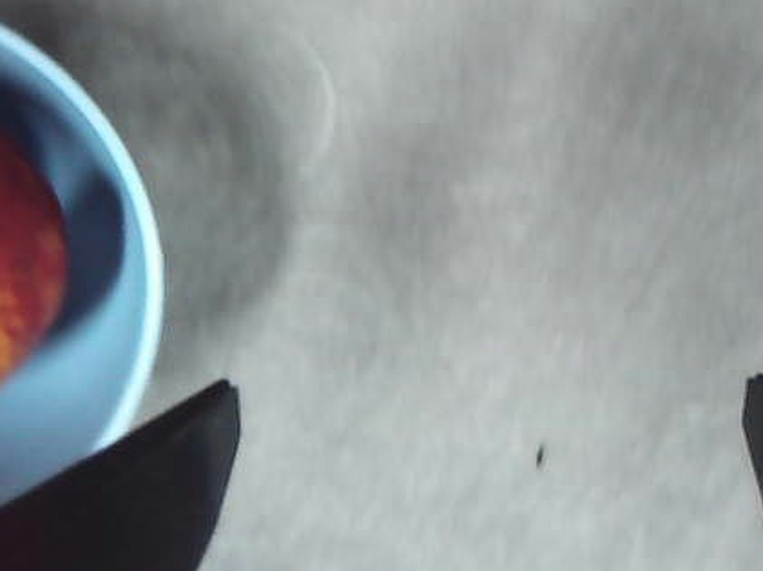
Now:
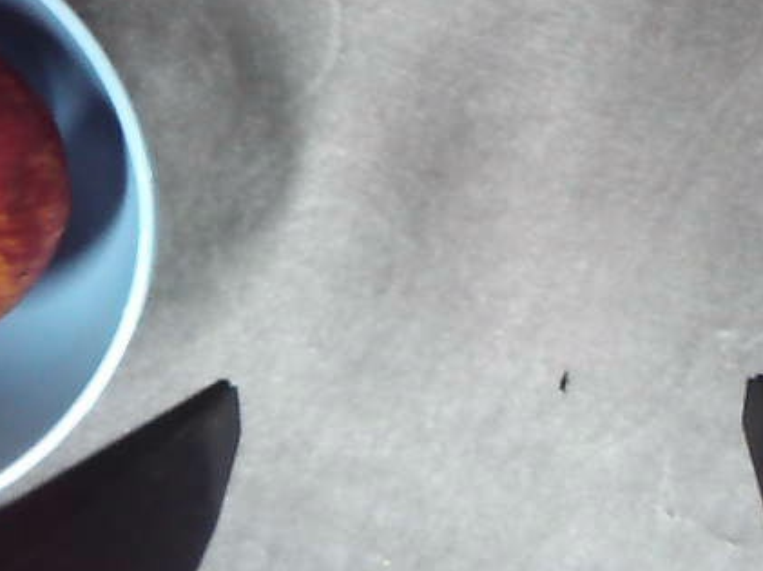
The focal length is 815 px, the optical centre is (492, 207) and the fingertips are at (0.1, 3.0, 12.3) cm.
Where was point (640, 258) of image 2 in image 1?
[614, 337]
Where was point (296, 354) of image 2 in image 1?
[278, 427]
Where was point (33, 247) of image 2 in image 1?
[33, 320]
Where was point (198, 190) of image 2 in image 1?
[190, 266]
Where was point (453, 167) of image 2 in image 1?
[439, 248]
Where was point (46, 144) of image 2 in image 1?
[49, 220]
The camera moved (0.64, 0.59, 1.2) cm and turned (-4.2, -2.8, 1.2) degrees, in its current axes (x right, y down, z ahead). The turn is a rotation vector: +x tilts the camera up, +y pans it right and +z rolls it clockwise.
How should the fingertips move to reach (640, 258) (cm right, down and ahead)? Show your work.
In image 1: (614, 337)
Lens distortion: small, but the shift is too small to rely on once the turn is undone
Depth by eye ≈ 22.9 cm
Right of the camera = (x - centre x) * depth / focal length = (640 - 492) * 22.9 / 815 = 4.2 cm
Down from the camera = (y - centre y) * depth / focal length = (258 - 207) * 22.9 / 815 = 1.4 cm
Offset = (right, down, depth) - fingertips = (4.2, 1.4, 22.9) - (0.1, 3.0, 12.3) = (4.1, -1.6, 10.6) cm
Would the fingertips close on that exact spot? no
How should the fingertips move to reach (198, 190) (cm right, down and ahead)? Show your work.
In image 1: (190, 266)
Lens distortion: small
Without the rotation = (190, 266) rotated by (4.2, 2.8, -1.2) degrees = (236, 211)
Shift in x = 236 - 198 = 38 px
Pixels from centre = 236 - 492 = -256 px
Depth = (focal length * move right - pixels from centre * move ahead) / shift = (815 * 0.64 - (-256) * 1.2) / 38 = (521.6 - (-307.2)) / 38 = 828.8 / 38 = 21.8 cm
Right of the camera = (x - centre x) * depth / focal length = (198 - 492) * 21.8 / 815 = -7.9 cm
Down from the camera = (y - centre y) * depth / focal length = (190 - 207) * 21.8 / 815 = -0.5 cm
Offset = (right, down, depth) - fingertips = (-7.9, -0.5, 21.8) - (0.1, 3.0, 12.3) = (-8.0, -3.5, 9.5) cm
Would the fingertips close on that exact spot? no
